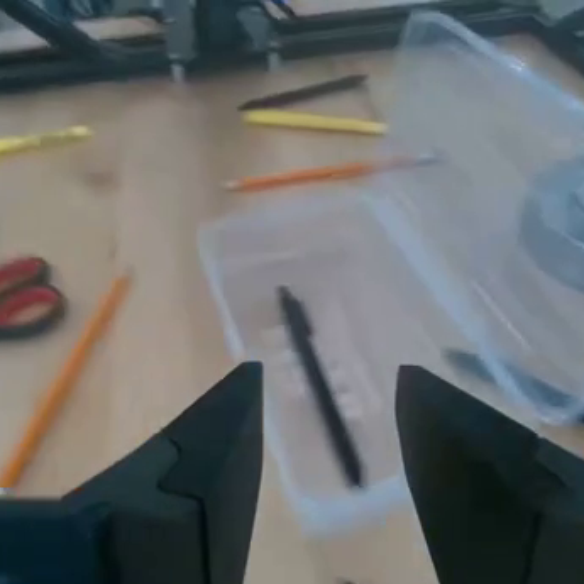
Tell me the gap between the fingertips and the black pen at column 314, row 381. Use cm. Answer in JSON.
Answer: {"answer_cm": 21.1}
